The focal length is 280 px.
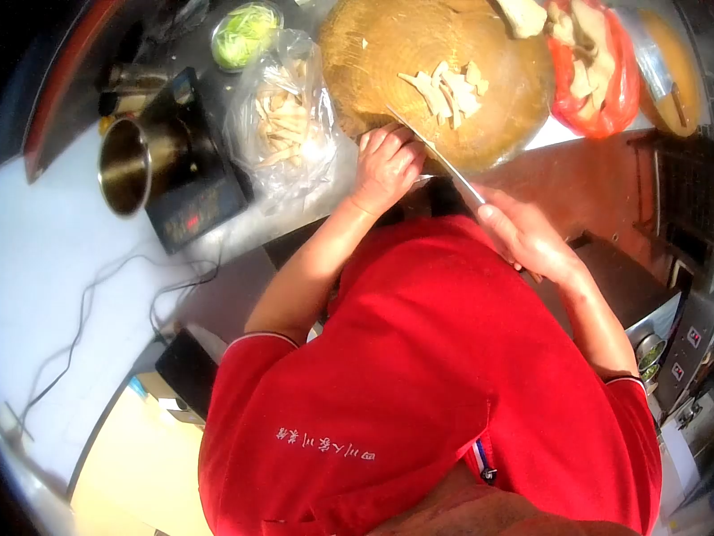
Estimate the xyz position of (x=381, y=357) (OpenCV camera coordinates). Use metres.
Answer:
(0.020, 0.076, 0.227)

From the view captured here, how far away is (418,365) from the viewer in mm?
211

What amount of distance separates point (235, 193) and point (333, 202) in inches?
8.07

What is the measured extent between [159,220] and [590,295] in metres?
0.849

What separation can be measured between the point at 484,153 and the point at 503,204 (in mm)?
142

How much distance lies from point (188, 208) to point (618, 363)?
0.833 metres

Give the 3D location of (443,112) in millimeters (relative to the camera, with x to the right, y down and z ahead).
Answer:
(124, -236, 352)

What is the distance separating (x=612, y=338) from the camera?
0.228m

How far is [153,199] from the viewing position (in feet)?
1.735

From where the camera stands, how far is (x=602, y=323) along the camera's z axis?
0.767 feet

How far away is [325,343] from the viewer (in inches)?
10.26

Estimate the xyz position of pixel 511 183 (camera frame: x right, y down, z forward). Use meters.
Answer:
(0.787, -0.446, 1.219)

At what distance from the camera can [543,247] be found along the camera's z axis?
0.256 meters

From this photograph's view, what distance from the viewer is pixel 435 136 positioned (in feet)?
1.236

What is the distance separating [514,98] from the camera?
1.062 ft

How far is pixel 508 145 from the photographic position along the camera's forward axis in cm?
36.0
